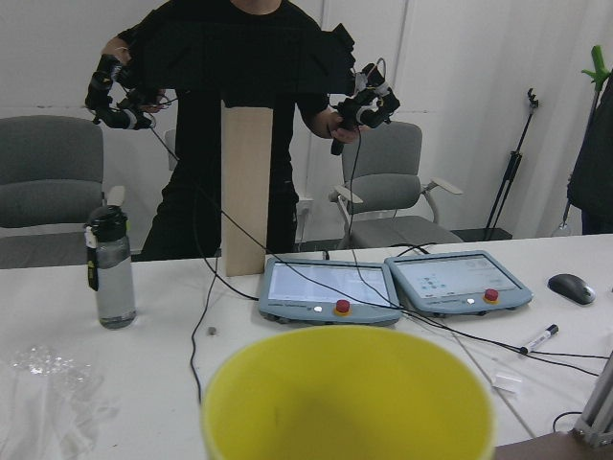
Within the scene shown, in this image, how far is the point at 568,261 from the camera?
4.158 feet

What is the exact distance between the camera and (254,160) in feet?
3.206

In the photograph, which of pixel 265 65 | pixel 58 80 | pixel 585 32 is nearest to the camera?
pixel 265 65

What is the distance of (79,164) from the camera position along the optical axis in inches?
71.37

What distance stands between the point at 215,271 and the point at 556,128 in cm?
242.1

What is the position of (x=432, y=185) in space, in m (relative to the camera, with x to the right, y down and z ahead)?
(0.635, -0.239, 2.257)

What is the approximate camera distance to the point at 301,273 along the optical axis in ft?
3.433

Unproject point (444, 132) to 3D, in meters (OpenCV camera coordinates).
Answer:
(0.812, -0.589, 2.627)

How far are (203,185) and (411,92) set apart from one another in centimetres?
162.7

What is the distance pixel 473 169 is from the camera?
278.9cm

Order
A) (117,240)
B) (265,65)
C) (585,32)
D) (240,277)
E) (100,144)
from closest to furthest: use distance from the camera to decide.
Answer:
(117,240) < (265,65) < (240,277) < (100,144) < (585,32)

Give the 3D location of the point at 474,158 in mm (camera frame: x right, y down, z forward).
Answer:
(1035, -457, 2754)

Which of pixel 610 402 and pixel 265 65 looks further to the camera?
pixel 265 65

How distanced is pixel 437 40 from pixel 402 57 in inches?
8.21

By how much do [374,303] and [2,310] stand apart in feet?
2.494

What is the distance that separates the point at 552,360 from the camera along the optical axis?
88.3 cm

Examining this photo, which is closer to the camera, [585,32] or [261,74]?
[261,74]

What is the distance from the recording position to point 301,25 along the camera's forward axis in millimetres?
1155

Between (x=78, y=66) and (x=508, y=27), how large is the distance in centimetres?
219.2

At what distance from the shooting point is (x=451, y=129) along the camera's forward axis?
262.7cm

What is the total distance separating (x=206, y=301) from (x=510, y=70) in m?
2.355

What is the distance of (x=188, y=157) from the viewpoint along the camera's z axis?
1230 millimetres

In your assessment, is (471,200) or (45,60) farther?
(471,200)
